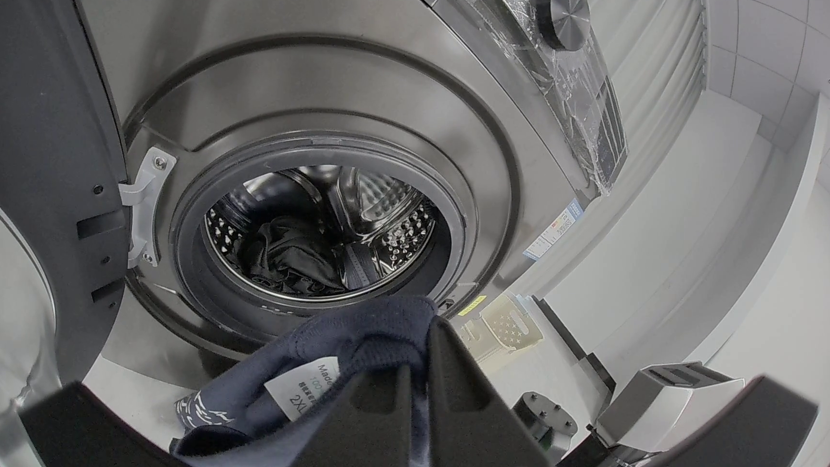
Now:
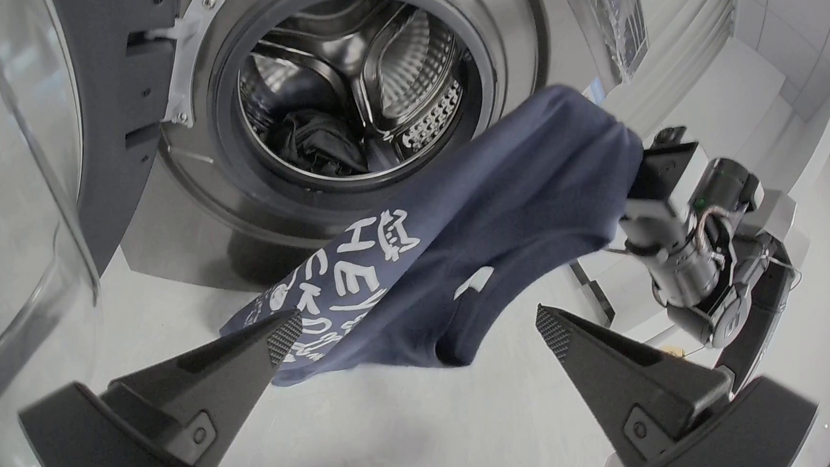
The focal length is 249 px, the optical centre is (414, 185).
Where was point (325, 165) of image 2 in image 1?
[298, 280]
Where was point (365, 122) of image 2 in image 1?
[343, 225]
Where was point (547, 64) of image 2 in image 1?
[520, 201]
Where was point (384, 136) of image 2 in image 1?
[363, 239]
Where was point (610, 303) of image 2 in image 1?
[609, 374]
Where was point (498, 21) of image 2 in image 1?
[466, 170]
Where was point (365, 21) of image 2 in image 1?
hidden
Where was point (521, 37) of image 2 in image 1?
[491, 181]
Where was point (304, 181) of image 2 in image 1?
[272, 303]
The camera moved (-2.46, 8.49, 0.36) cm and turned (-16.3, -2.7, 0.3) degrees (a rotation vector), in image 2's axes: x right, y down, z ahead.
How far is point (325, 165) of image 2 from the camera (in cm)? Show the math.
In image 1: (298, 280)
Lens distortion: too large to triangulate
Depth ≈ 43.8 cm
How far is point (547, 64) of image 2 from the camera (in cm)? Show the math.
In image 1: (520, 201)
Lens distortion: too large to triangulate
Depth ≈ 25.8 cm
